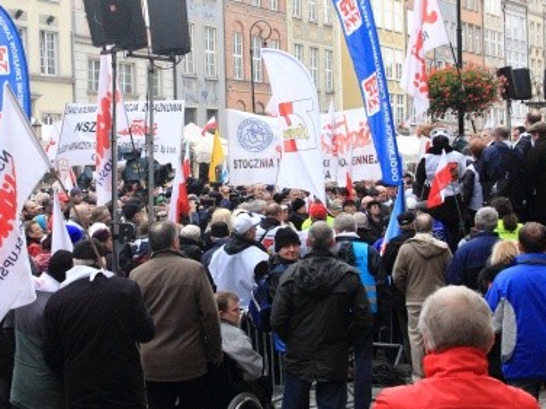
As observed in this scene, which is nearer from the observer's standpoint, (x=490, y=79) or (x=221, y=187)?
(x=221, y=187)

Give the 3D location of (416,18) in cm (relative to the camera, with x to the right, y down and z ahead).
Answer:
(164, -215, 1475)

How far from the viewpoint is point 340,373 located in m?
8.11

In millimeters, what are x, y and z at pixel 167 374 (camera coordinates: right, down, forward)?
(-660, 1070, 8030)

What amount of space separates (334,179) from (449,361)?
48.5ft

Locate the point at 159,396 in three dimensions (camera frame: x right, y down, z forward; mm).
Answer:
(-727, 1226, 8164)

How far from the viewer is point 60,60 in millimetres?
42434

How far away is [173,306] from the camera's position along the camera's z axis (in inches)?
315

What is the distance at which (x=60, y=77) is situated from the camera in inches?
1658

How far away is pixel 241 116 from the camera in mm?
18909

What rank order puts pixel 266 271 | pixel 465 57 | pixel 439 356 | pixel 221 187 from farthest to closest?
pixel 465 57 → pixel 221 187 → pixel 266 271 → pixel 439 356

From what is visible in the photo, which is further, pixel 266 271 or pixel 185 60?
pixel 185 60

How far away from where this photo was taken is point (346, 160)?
1908cm

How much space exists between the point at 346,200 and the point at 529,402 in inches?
468

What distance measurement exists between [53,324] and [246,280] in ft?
11.1

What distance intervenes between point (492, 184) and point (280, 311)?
23.4 feet

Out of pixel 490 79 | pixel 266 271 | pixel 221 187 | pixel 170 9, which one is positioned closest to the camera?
pixel 266 271

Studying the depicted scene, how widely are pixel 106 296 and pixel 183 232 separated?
436cm

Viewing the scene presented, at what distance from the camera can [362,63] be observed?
37.1 ft

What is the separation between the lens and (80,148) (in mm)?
17179

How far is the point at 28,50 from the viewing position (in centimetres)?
4068

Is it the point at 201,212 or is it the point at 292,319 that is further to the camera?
the point at 201,212

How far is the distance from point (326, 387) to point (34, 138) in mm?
2414
